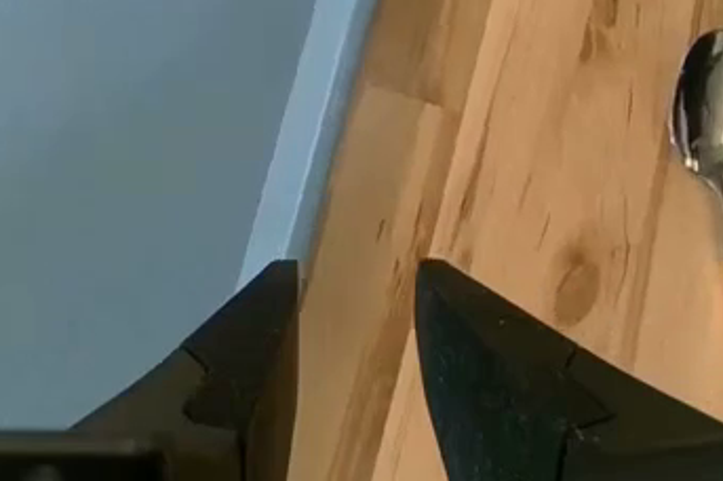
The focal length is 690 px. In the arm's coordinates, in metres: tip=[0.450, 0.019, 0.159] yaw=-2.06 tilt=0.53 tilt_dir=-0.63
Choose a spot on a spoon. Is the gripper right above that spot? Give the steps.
Spoon: pixel (715, 112)
Where the gripper would land: (293, 297)
Gap right in the picture ~ 0.178 m
Gap up in the picture ~ 0.077 m
Picture right, in the arm's axes = (cos(yaw), sin(yaw)) = (cos(-2.06), sin(-2.06)) = (-0.470, -0.883)
Picture up, in the arm's axes = (-sin(yaw), cos(yaw)) = (0.883, -0.470)
Move = gap right * picture right + gap up * picture up = 0.178 * (-0.470, -0.883) + 0.077 * (0.883, -0.470) = (-0.016, -0.193) m
New position = tip + move = (0.450, 0.019) + (-0.016, -0.193) = (0.434, -0.174) m
Distance to move = sqrt((-0.016)**2 + (-0.193)**2) = 0.194 m
Lined up (within 0.02 m)? 0.194 >= 0.02, so no
